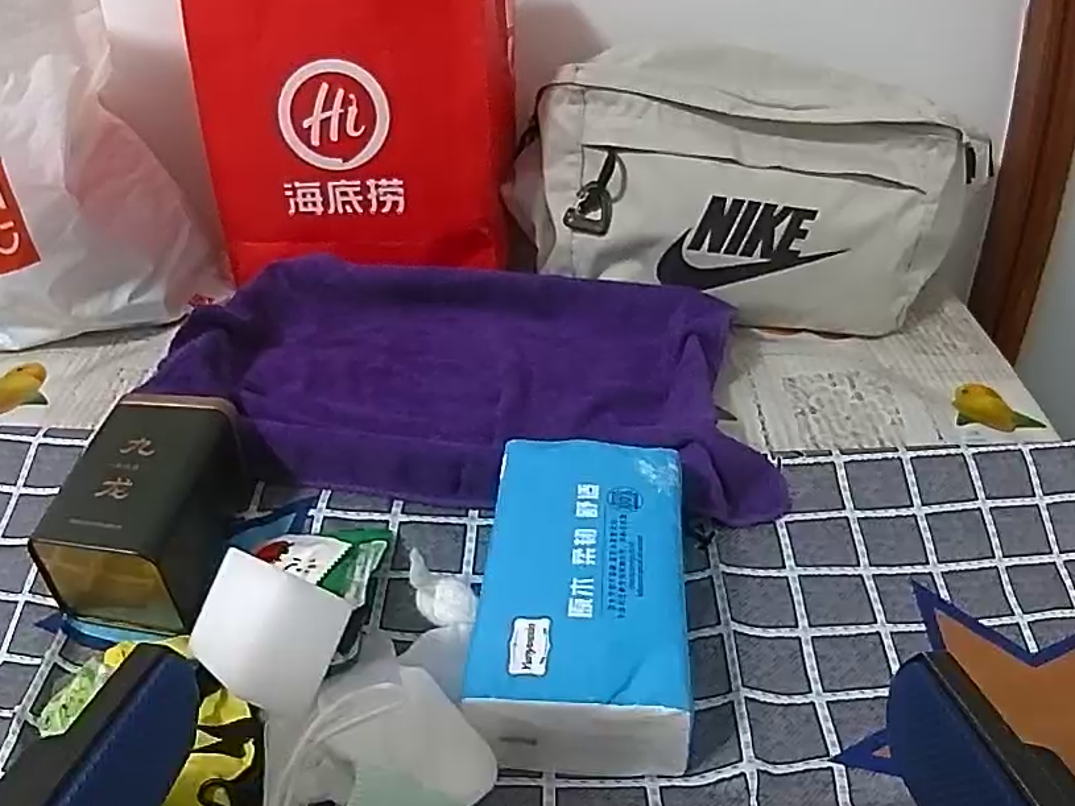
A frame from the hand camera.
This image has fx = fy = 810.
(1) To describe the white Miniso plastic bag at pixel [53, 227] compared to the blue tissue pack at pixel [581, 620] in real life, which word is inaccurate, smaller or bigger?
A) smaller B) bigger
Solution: A
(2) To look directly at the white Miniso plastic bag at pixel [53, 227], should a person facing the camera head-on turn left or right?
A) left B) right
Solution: B
